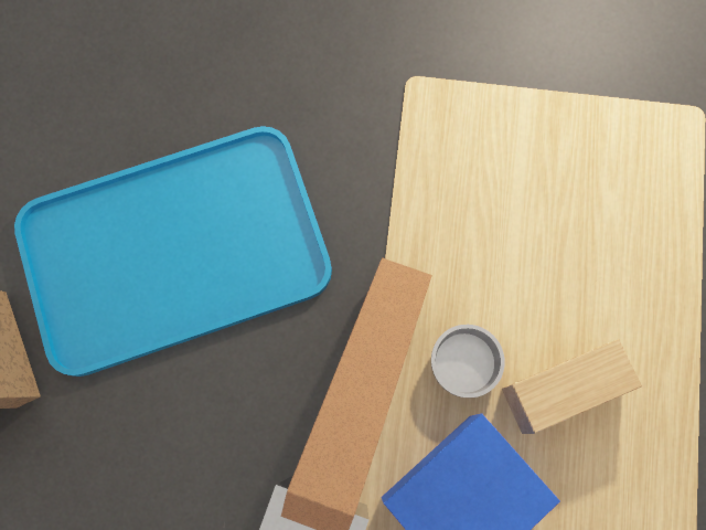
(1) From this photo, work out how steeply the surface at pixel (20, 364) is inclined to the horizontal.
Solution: 79 deg.
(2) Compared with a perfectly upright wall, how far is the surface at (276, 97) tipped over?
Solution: 90 deg.
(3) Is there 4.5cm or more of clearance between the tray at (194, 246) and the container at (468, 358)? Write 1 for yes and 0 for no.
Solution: 1
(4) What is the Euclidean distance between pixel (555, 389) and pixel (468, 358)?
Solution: 7.2cm.
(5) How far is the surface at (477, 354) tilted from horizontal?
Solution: 0 deg.
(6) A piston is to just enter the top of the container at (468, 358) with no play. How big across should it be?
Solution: 4.9cm.
